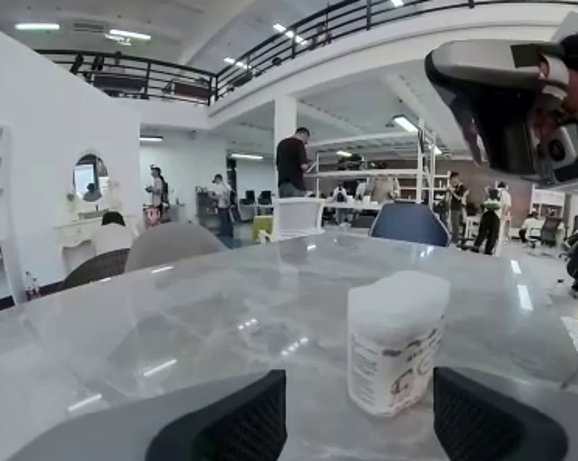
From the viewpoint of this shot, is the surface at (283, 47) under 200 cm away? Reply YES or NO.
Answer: NO
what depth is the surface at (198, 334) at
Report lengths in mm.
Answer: about 247 mm
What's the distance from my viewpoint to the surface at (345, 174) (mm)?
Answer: about 2902 mm
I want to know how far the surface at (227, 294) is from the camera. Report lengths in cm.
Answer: about 35.3 cm
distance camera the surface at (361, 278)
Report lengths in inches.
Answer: about 14.8 in
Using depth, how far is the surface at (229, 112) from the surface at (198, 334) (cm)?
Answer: about 505.4 cm
